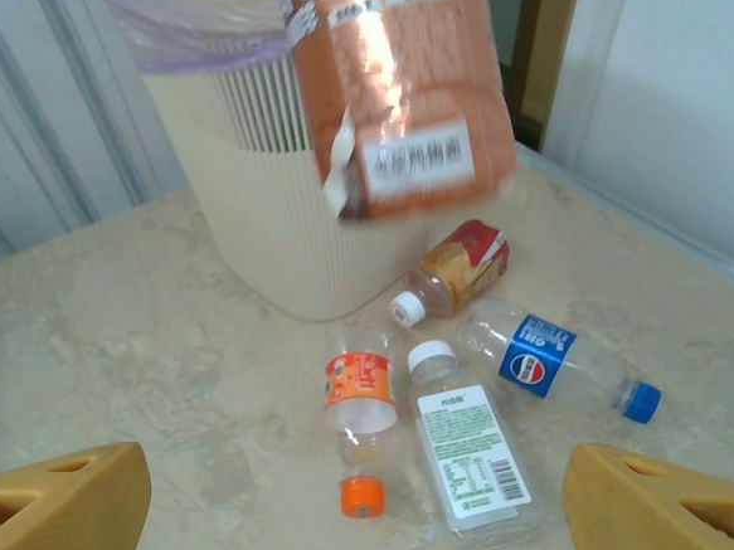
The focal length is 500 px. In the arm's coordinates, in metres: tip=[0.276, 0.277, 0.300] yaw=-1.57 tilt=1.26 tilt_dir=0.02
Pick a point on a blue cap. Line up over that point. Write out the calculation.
Blue cap: pixel (645, 400)
Going straight down, the gripper lands: below the picture
Offset right in the picture ≈ 0.203 m
Offset up in the picture ≈ 0.164 m
Picture right, in the arm's axes = (cos(yaw), sin(yaw)) = (cos(-1.57), sin(-1.57)) = (0.001, -1.000)
Picture up, in the arm's axes = (-sin(yaw), cos(yaw)) = (1.000, 0.001)
Move = offset right · picture right + offset up · picture up = 0.203 · (0.001, -1.000) + 0.164 · (1.000, 0.001) = (0.164, -0.203) m
Goal = tip + move = (0.276, 0.277) + (0.164, -0.203) = (0.440, 0.074) m
Length of the move = √(0.164² + (-0.203)²) = 0.261 m
Lined up already (within 0.02 m)? 0.261 ≥ 0.02, so no
